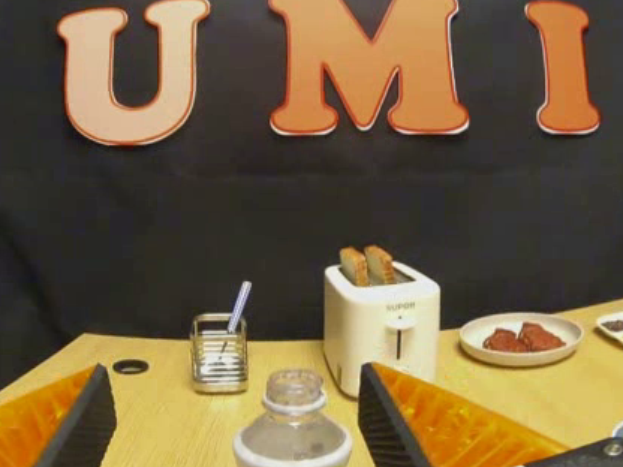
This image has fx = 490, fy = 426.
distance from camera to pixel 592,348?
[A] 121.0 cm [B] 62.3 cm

B

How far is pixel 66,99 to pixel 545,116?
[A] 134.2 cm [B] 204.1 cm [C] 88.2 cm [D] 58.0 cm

C

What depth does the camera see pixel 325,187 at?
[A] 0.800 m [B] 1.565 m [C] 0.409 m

A

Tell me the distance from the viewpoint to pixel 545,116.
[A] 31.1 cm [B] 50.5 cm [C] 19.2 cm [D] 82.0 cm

D

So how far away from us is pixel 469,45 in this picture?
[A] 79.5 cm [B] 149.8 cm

A

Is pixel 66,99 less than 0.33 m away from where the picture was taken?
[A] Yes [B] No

B

